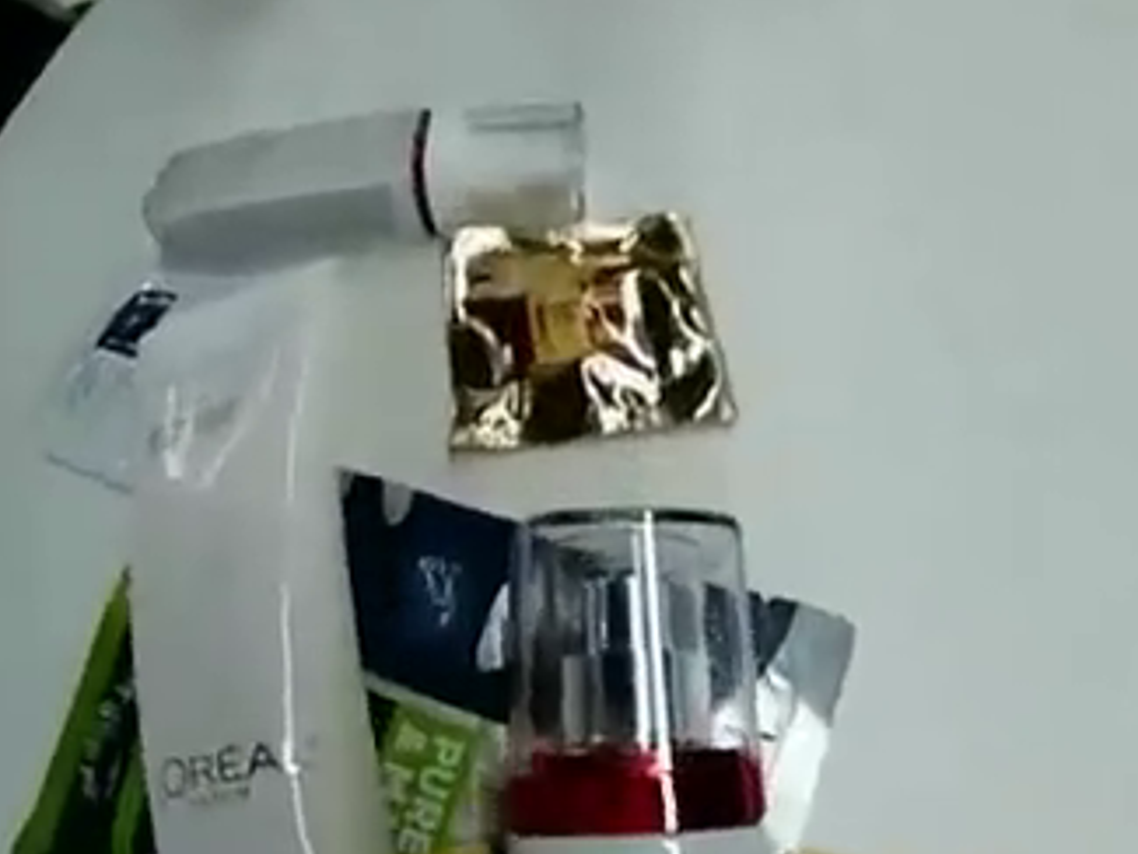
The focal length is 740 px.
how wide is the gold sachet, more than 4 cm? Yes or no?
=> yes
